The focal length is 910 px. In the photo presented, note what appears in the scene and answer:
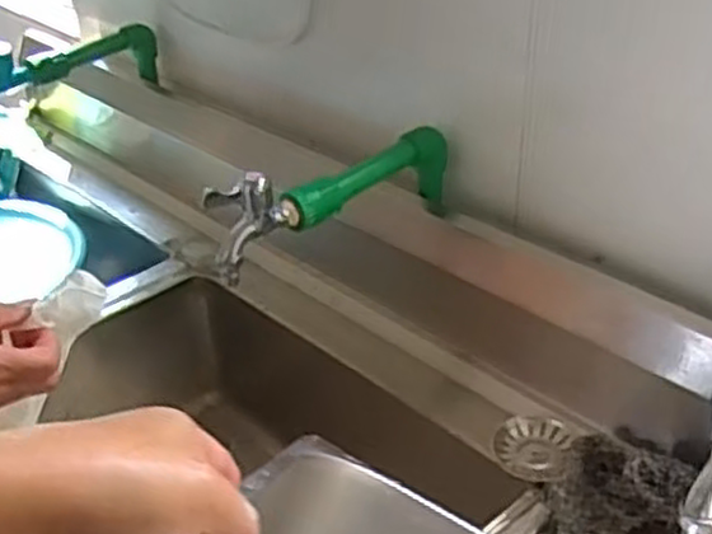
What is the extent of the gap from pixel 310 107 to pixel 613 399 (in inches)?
18.46

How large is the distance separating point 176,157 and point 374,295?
37.4 cm

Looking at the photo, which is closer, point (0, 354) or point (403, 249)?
point (0, 354)

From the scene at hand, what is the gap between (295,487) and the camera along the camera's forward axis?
1.748ft

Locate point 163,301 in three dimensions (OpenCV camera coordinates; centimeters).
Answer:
(-21.4, 3.9, 100.9)

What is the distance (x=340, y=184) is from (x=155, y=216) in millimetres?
437

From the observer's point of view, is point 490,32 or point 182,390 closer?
point 490,32

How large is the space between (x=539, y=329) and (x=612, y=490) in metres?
0.191

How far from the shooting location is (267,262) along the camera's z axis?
100.5cm

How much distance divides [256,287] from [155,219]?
0.783 feet

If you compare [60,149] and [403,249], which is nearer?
[403,249]

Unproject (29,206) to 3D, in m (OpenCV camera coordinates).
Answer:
(-0.476, -0.088, 1.325)

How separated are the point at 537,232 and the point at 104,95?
68.7 centimetres

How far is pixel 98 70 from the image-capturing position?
122.3 centimetres

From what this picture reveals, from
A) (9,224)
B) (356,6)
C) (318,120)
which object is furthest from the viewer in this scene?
(9,224)

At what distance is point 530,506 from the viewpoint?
2.304 ft

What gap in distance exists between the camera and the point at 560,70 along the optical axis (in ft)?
2.468

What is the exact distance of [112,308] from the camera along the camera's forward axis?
3.155ft

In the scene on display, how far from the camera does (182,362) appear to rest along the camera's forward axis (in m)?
1.049

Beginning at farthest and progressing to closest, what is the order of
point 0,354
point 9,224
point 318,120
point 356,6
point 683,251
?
1. point 9,224
2. point 318,120
3. point 356,6
4. point 683,251
5. point 0,354

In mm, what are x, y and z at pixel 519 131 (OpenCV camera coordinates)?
(144, -120, 804)

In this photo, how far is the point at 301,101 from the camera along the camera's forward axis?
3.351 feet

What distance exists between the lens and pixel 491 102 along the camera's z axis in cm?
82.9
